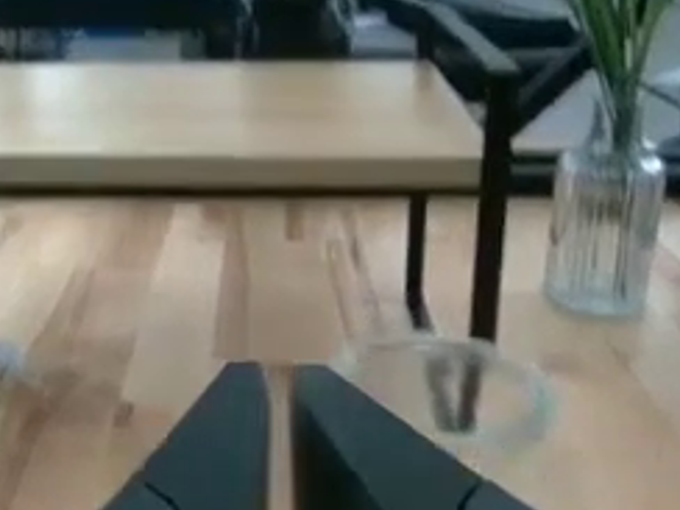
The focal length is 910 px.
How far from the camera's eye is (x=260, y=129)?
0.50 metres

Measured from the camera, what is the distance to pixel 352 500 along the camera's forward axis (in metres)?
0.08

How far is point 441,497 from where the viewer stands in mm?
73

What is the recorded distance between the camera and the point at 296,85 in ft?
1.98

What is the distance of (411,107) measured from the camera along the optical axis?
0.55 meters

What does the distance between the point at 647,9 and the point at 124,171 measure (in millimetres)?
305

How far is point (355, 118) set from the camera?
529mm

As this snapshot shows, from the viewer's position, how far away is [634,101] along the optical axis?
0.54 metres

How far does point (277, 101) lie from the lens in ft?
1.84

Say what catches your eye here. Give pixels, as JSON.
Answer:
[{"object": "empty vase", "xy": [455, 391]}]

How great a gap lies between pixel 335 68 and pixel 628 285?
0.801 feet

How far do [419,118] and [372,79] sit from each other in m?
0.10

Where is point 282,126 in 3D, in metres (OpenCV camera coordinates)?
(-0.034, -0.072, 0.506)

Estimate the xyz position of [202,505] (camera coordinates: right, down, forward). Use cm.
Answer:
(-1.1, 1.9, 6.8)

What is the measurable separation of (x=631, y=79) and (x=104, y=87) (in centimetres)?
32.2
